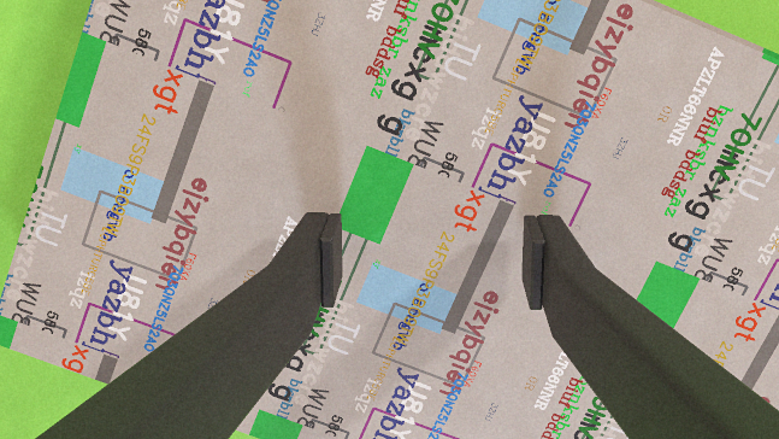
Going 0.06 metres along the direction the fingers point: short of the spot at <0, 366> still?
no
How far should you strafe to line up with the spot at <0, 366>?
Roughly 10.5 centimetres to the left.
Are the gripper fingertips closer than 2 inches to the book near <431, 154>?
yes
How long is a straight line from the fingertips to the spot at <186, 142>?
I'd put it at 5.3 centimetres.
